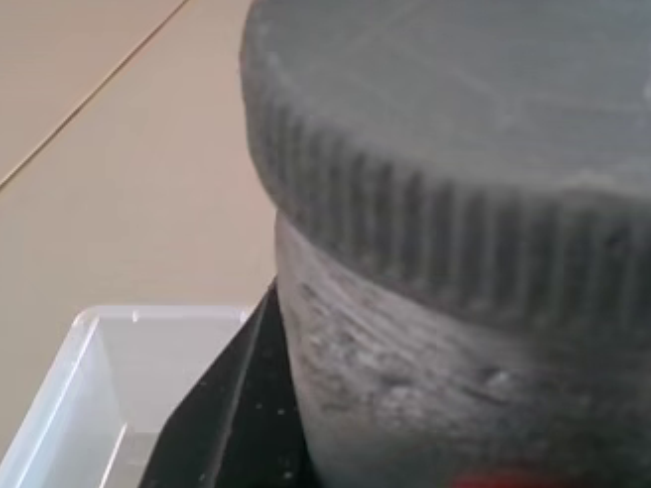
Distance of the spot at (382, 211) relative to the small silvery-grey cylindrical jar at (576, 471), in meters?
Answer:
0.023 m
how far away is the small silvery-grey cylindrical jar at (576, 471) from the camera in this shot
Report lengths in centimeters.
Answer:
5.4 cm
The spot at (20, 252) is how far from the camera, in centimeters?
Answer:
37.0 cm
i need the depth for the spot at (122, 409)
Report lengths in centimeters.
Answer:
27.3 cm
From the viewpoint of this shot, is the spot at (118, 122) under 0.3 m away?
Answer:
no
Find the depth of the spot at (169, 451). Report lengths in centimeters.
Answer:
6.7 cm
